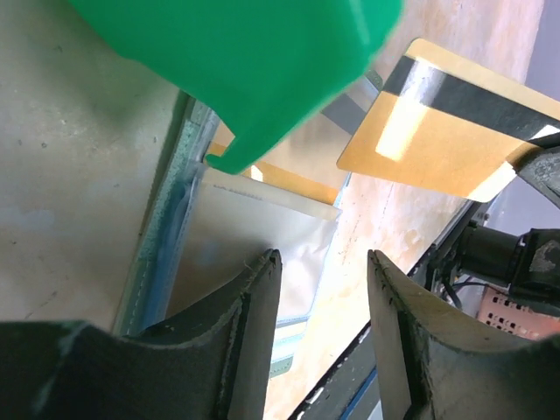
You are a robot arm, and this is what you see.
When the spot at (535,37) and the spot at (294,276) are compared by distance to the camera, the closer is the spot at (294,276).
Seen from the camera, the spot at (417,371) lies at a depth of 65 millimeters.
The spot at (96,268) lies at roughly 110 millimeters from the camera.
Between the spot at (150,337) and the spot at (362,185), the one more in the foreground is the spot at (150,337).
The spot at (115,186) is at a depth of 108 millimeters.
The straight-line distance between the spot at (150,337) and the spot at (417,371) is 49 millimeters.
